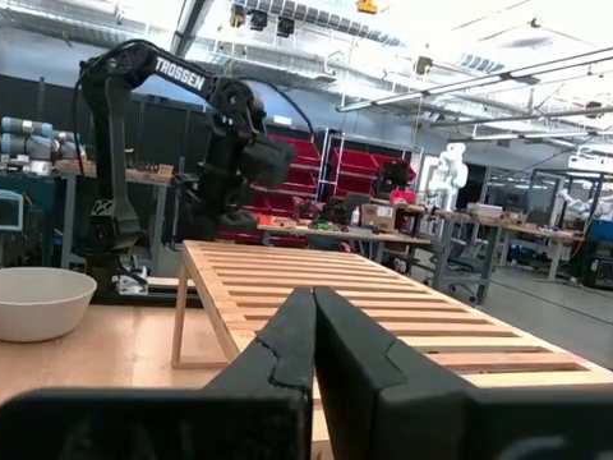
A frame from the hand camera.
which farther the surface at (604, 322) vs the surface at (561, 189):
surface at (561, 189)
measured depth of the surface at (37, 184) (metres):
2.4
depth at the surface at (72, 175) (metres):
2.6
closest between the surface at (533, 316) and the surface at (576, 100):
surface at (533, 316)
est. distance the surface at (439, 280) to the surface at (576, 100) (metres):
3.4
